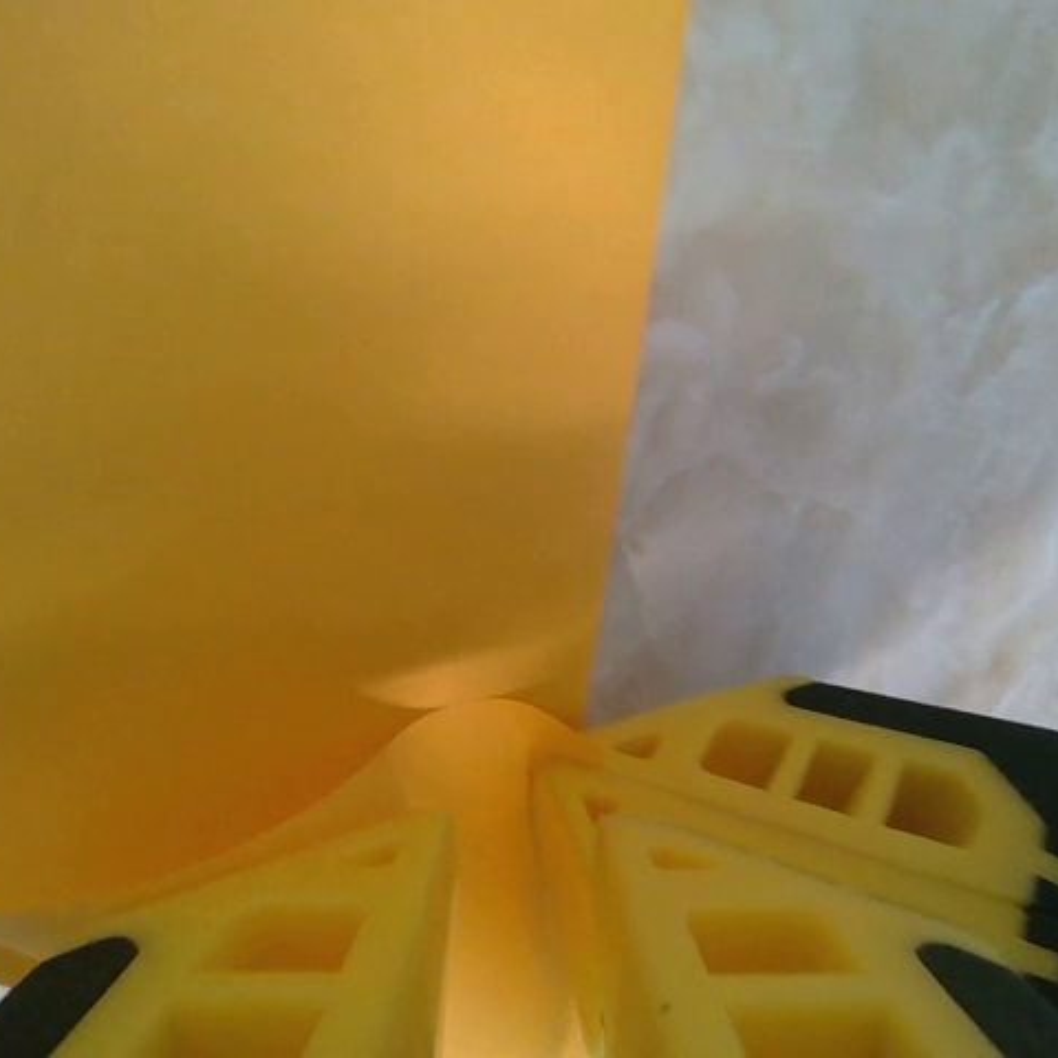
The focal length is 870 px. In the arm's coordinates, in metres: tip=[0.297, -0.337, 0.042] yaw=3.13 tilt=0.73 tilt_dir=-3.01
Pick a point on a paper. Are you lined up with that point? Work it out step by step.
Paper: pixel (228, 397)
Spot straight below the gripper: (461, 801)
Gap right in the image ≈ -0.017 m
Gap up in the image ≈ 0.048 m
Image right, in the arm's axes = (cos(yaw), sin(yaw)) = (cos(3.13), sin(3.13)) = (-1.000, 0.012)
Image up, in the arm's axes = (-sin(yaw), cos(yaw)) = (-0.012, -1.000)
Move = gap right × image right + gap up × image up = -0.017 × (-1.000, 0.012) + 0.048 × (-0.012, -1.000) = (0.016, -0.048) m
Target = tip + move = (0.297, -0.337) + (0.016, -0.048) = (0.313, -0.385) m
Length of the move = √(0.016² + (-0.048)²) = 0.051 m
Lined up (within 0.02 m)? 0.051 ≥ 0.02, so no
